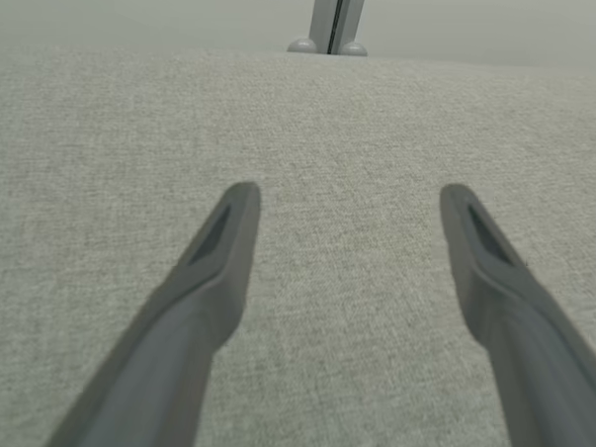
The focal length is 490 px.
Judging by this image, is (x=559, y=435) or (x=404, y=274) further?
(x=404, y=274)

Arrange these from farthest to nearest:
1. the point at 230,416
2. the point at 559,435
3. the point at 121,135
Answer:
1. the point at 121,135
2. the point at 230,416
3. the point at 559,435

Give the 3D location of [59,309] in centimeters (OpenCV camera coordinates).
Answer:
(-6.7, 2.4, 15.1)

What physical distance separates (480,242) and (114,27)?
1.868ft

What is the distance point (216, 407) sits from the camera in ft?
0.44

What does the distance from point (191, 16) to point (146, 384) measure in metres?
0.56

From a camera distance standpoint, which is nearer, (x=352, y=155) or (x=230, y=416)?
(x=230, y=416)

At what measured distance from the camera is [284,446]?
0.13 meters

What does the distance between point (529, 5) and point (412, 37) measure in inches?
7.02

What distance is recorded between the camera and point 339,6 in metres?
0.59

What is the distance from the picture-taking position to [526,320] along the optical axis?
2.75 inches

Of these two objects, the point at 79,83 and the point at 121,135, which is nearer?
the point at 121,135

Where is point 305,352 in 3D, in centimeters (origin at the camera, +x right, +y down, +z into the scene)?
(0.3, 3.7, 14.8)

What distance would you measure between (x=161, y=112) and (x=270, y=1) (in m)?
0.39

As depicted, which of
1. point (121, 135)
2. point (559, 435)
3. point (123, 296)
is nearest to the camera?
point (559, 435)

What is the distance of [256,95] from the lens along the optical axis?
0.849 feet

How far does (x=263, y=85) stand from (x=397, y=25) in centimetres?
42.0

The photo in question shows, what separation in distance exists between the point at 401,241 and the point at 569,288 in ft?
0.22

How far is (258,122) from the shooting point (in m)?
0.23

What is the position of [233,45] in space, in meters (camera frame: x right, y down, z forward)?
(-0.080, -0.219, 0.592)

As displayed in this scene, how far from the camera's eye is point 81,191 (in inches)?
7.31

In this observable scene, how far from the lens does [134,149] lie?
0.680 feet

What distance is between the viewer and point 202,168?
7.96 inches
